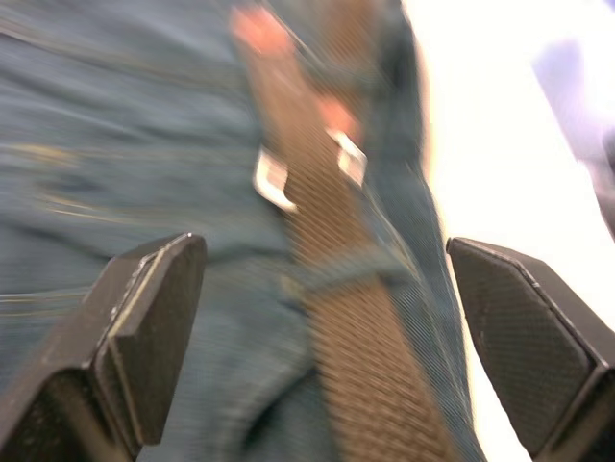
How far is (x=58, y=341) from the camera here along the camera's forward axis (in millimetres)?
56

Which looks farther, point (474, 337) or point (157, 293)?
point (474, 337)

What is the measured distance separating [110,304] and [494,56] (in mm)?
375

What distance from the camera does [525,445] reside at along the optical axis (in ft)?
0.234

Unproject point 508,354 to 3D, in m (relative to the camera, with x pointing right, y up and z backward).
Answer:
(0.040, -0.024, -0.075)

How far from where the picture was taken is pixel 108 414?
60mm

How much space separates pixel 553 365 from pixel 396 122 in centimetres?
17.4

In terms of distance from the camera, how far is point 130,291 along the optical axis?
6.5cm

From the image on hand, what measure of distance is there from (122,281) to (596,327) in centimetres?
7.9

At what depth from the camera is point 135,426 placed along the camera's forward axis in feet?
0.210

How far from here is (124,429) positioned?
0.204 ft

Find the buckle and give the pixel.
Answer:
(274, 180)

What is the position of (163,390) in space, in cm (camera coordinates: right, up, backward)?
(-2.7, -3.0, -7.3)

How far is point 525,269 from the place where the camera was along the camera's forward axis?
0.072 m

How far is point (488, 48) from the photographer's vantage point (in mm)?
337

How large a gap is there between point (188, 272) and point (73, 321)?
2.9 cm

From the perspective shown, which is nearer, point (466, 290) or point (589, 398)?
point (589, 398)
